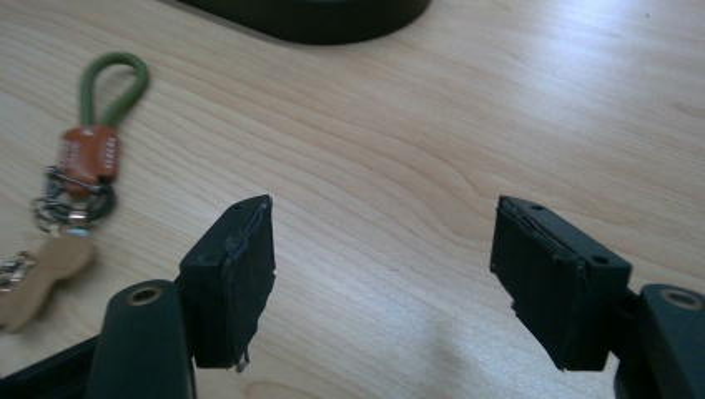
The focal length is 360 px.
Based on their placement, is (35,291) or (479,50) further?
(479,50)

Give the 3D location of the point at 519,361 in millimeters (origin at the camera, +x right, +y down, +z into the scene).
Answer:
(62, 60, 132)

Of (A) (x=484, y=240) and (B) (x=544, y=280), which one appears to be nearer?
(B) (x=544, y=280)

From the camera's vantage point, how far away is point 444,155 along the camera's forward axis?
185 mm

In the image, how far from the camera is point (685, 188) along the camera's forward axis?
0.558 ft

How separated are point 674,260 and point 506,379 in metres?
0.093

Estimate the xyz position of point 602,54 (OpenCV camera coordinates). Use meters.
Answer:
(0.156, -0.090, 0.223)

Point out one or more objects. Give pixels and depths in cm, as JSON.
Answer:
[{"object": "keychain", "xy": [82, 157], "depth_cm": 17.7}]

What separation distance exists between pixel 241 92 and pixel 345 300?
14.1cm

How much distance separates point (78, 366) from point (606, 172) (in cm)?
21.1

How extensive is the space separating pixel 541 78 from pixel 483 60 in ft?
0.117

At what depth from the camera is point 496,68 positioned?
0.219m

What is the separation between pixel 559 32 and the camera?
0.775ft

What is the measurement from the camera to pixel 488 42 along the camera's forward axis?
0.233 m

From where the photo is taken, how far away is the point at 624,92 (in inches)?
8.08

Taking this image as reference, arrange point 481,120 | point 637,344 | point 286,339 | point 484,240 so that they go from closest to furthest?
point 637,344
point 286,339
point 484,240
point 481,120

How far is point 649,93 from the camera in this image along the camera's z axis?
20.4 cm

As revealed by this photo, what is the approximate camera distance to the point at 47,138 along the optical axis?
0.202 m
